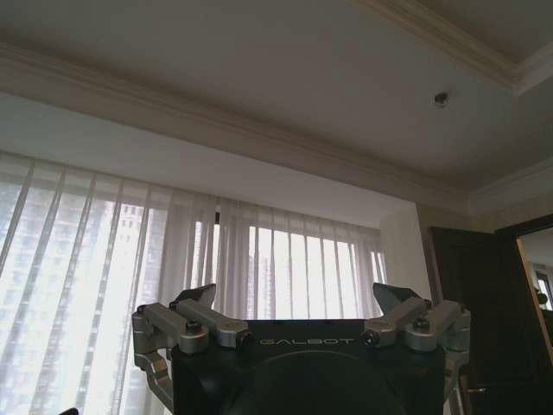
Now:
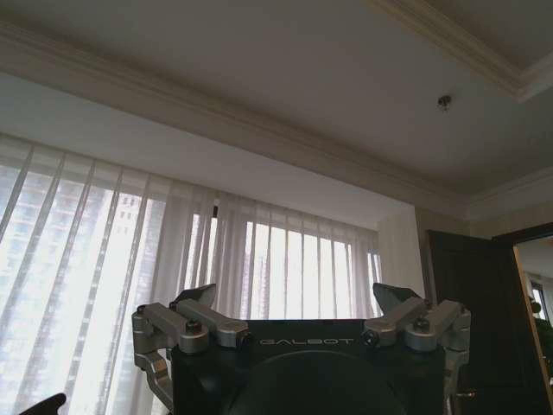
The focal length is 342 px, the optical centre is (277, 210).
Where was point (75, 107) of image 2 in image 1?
[75, 121]
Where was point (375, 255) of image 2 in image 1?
[379, 254]
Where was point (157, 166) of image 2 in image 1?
[158, 175]
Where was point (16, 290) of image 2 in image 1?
[24, 304]
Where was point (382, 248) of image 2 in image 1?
[385, 246]
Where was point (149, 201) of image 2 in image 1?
[151, 210]
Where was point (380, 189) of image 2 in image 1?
[381, 188]
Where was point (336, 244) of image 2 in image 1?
[339, 244]
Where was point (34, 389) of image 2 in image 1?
[46, 402]
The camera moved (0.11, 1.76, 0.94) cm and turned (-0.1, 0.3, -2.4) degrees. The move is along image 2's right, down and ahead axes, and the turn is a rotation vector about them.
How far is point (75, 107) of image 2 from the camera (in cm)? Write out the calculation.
In image 1: (75, 121)
Lens distortion: small
Corrected for the turn = (75, 121) rotated by (0.1, -0.3, 2.4) degrees = (76, 112)
Parallax in y = 112 - 107 = 5 px, too small to triangulate
Estimated depth ~ 174.2 cm
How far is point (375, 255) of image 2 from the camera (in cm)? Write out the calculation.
In image 1: (379, 254)
Lens distortion: small
Corrected for the turn = (379, 254) rotated by (0.1, -0.3, 2.4) degrees = (375, 258)
Parallax in y = 258 - 255 = 3 px, too small to triangulate
Estimated depth ~ 351.7 cm
